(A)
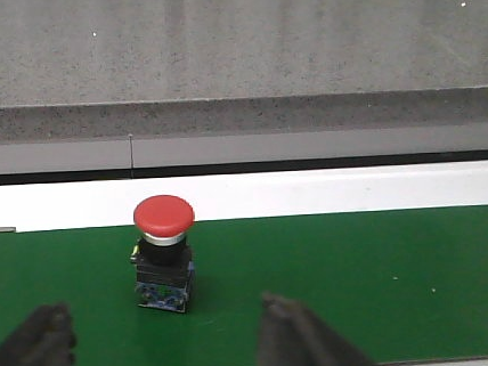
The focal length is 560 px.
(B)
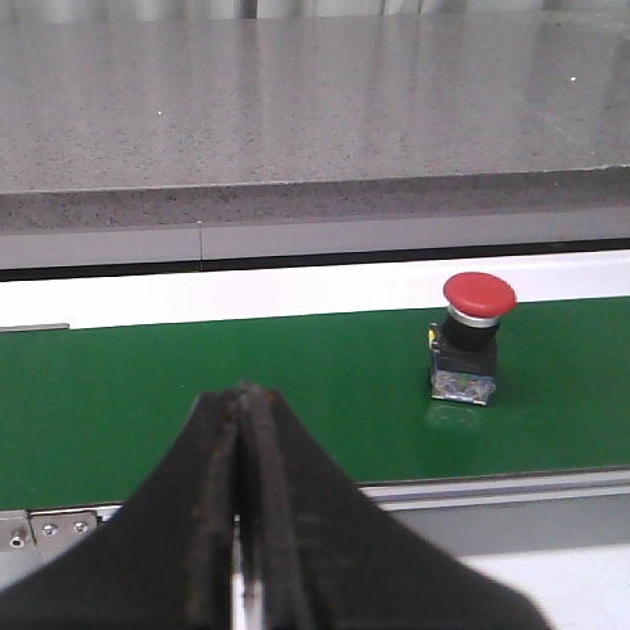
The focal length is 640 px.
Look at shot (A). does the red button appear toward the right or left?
Left.

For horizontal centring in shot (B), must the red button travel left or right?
Left.

